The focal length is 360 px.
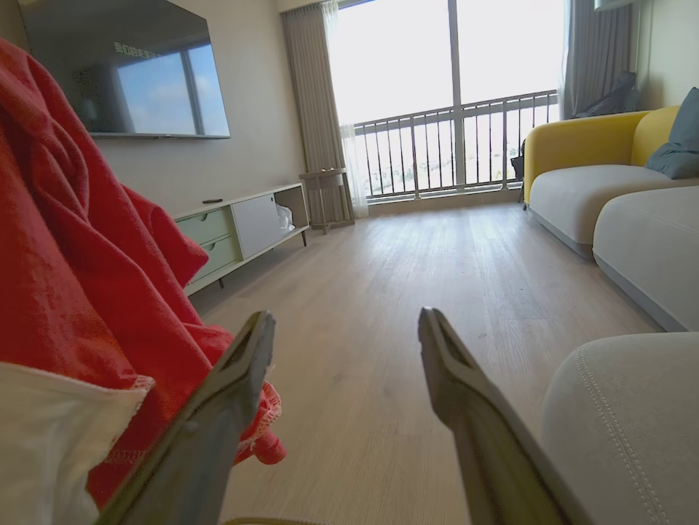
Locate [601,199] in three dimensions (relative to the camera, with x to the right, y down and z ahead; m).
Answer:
(1.055, -0.263, 1.513)

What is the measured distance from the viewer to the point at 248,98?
8.789ft

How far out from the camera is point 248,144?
2654 mm

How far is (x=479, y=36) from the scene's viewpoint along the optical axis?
318.3 centimetres

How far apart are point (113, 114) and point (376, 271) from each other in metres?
1.44

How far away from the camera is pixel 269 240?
2263 mm

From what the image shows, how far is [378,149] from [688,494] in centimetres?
366.2

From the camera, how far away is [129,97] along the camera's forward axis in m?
1.59

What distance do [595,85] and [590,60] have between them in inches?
8.00

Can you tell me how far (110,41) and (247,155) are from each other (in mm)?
1174

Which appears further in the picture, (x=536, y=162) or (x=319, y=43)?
(x=319, y=43)

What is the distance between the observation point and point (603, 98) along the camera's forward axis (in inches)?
109.90

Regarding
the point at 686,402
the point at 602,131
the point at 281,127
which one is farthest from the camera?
the point at 281,127

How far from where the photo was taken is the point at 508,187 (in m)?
3.42

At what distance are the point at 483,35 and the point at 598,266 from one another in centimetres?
256.8

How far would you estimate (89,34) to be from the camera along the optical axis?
1411 millimetres

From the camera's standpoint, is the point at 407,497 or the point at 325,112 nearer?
the point at 407,497

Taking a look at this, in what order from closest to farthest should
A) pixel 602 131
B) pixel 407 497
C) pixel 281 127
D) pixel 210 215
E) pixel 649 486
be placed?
pixel 649 486, pixel 407 497, pixel 210 215, pixel 602 131, pixel 281 127

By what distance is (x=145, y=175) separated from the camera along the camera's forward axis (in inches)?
68.69

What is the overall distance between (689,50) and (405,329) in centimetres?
255.3

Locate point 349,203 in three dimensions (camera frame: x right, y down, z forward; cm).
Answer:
(0.1, -57.0, 352.9)

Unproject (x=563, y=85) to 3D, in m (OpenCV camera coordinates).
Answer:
(1.807, -1.490, 3.031)
